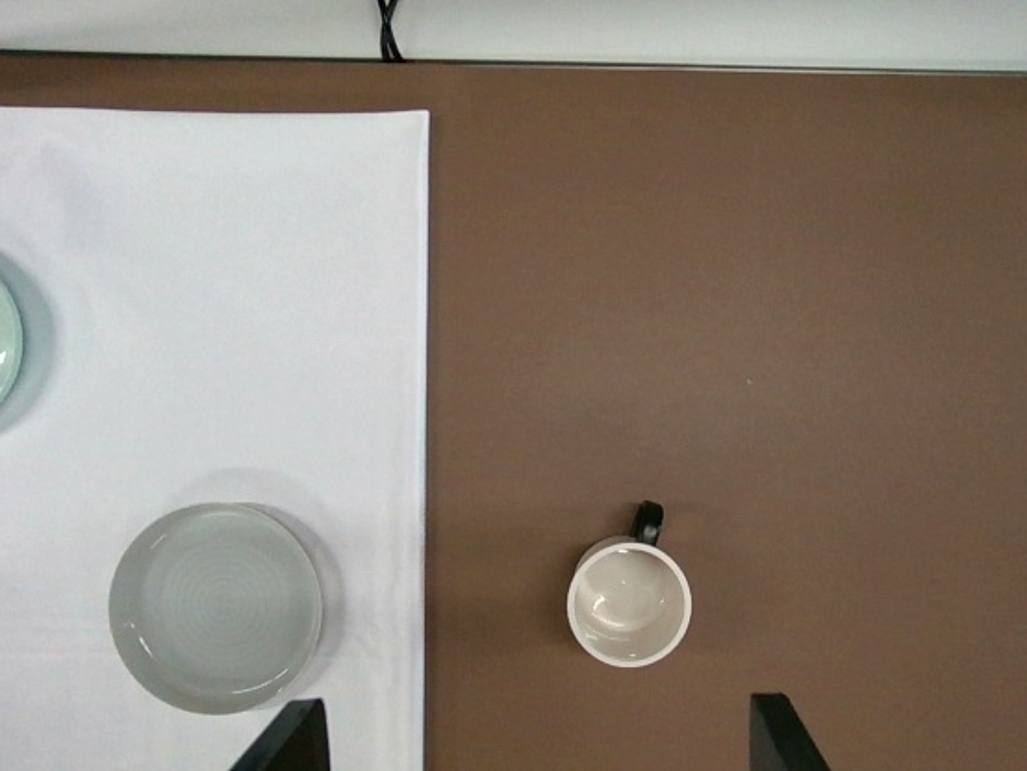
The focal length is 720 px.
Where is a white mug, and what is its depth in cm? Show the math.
Pixel: (629, 603)
Edges: (606, 539), (650, 663)
Span in the image = √((650 - 606)² + (663 - 539)²) = 132 px
Real span ≈ 10.5 cm
Distance from the camera = focal length · real span / span in the image = 720 · 10.5 / 132 = 57.3 cm
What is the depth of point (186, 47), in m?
0.636
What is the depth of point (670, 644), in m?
0.575
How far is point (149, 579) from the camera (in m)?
0.629
